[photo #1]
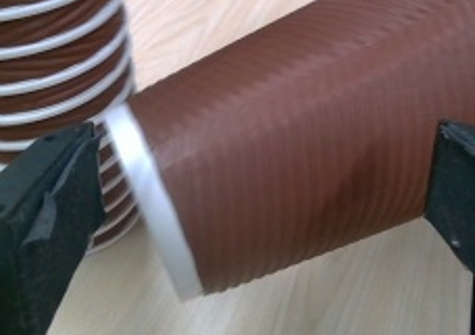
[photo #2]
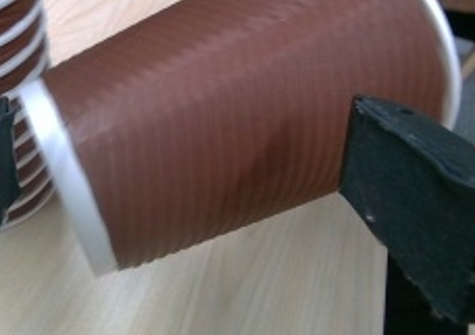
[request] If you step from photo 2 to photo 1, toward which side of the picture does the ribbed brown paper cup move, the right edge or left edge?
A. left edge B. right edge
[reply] B. right edge
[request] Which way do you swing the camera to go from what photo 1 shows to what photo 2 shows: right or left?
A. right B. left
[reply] A. right
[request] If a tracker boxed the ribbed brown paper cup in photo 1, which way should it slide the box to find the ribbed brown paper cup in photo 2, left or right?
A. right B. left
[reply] B. left
